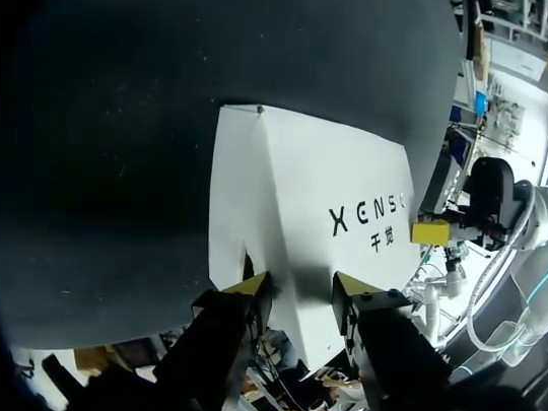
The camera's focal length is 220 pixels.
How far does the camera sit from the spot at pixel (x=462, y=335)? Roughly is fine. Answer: 241 cm
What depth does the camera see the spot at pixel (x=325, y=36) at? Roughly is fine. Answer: 13 cm
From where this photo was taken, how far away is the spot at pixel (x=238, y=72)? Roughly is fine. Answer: 11 cm
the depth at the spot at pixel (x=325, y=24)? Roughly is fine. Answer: 12 cm
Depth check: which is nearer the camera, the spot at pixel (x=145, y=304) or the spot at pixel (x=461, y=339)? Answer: the spot at pixel (x=145, y=304)
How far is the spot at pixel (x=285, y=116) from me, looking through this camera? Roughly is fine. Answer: 11 cm
